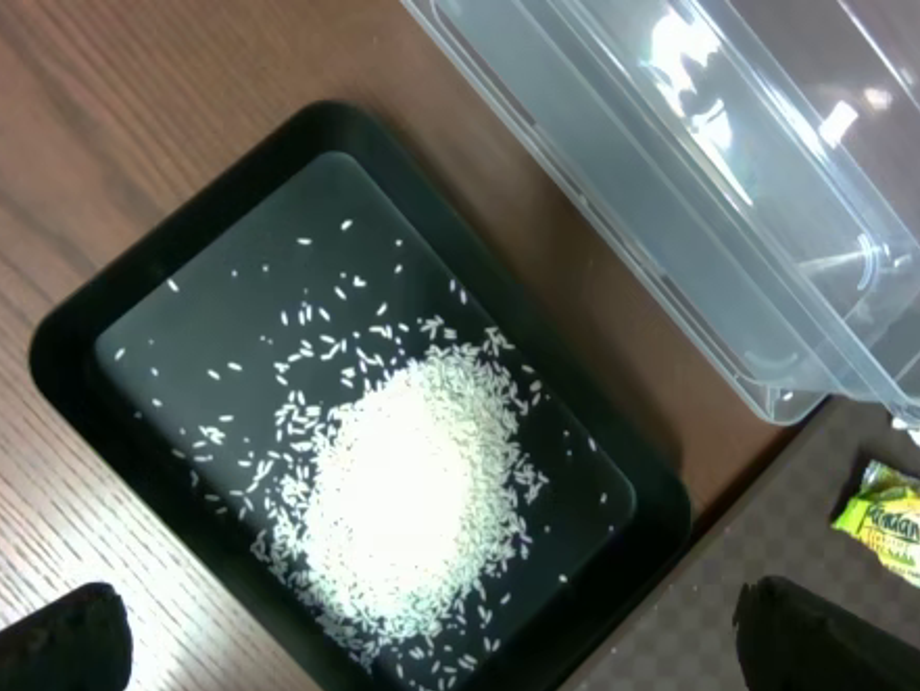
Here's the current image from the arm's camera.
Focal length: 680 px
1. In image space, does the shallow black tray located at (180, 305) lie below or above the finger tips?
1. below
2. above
2. above
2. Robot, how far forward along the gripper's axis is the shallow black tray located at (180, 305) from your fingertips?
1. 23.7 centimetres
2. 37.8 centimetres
1. 23.7 centimetres
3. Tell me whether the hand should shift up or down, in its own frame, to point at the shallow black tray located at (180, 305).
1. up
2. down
2. down
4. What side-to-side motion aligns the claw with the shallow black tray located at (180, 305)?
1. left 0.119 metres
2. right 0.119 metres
1. left 0.119 metres
